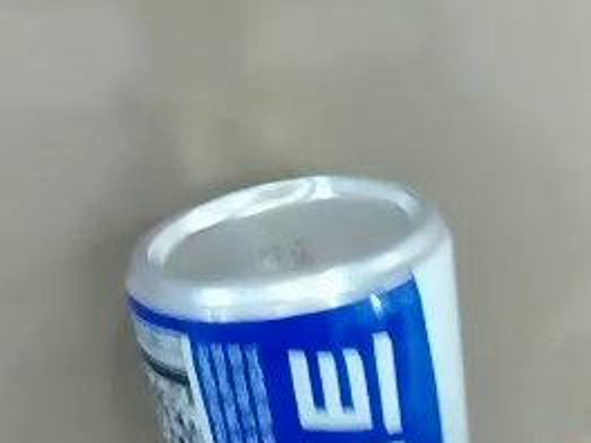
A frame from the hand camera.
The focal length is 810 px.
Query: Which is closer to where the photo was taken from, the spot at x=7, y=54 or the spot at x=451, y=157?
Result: The spot at x=7, y=54
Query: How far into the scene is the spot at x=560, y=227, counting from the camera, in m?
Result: 0.16 m
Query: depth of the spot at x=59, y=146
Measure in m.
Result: 0.13 m
